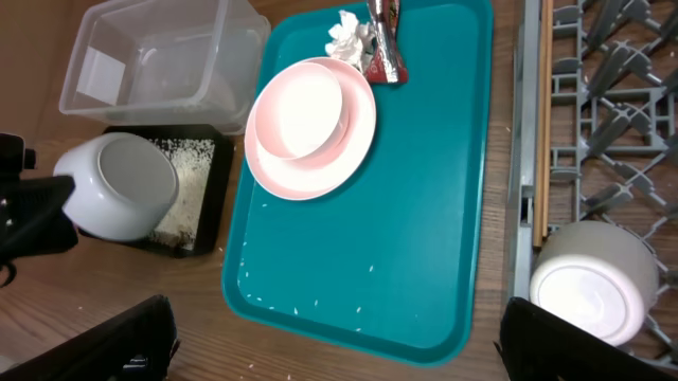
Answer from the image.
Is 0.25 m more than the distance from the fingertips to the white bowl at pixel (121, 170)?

no

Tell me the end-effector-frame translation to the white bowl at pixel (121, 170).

0.216 m to the left, 0.054 m down, 0.243 m forward

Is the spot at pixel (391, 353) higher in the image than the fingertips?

no

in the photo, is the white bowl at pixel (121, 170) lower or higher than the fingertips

higher

